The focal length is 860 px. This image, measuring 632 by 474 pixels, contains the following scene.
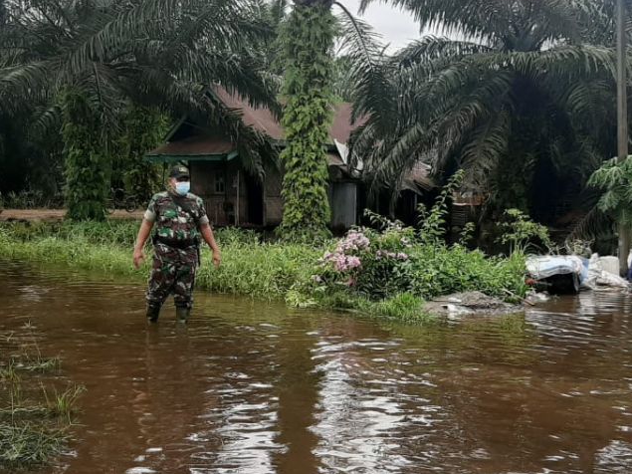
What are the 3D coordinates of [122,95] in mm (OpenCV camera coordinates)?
(-5095, -3738, 23118)

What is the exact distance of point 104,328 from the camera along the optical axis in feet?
29.6

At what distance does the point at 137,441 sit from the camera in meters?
5.13

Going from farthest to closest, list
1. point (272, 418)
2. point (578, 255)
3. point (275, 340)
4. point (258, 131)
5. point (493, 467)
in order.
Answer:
point (258, 131) > point (578, 255) > point (275, 340) > point (272, 418) > point (493, 467)

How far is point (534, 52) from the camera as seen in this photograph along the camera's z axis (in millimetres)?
19551

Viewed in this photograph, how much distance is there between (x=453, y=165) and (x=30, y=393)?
1809 centimetres

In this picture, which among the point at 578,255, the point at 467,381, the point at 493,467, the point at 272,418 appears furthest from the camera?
the point at 578,255

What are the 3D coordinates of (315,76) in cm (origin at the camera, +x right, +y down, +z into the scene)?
(-1, -312, 1691)

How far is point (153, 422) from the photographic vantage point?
554cm

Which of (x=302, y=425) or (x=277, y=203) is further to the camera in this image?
(x=277, y=203)

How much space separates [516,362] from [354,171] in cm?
1785

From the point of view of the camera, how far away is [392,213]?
80.6ft

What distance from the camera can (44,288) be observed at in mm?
12477

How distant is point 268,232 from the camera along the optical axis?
992 inches

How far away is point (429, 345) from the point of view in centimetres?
851

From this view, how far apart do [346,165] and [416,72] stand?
194 inches

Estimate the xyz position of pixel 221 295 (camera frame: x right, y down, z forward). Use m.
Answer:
(-1.31, 0.81, 12.00)

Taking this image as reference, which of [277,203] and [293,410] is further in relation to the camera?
[277,203]

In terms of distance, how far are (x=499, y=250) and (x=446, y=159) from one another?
2.86 meters

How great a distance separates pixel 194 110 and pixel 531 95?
8.69m

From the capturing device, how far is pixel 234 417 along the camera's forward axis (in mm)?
5676

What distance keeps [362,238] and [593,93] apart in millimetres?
9840

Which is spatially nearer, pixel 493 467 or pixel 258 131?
pixel 493 467
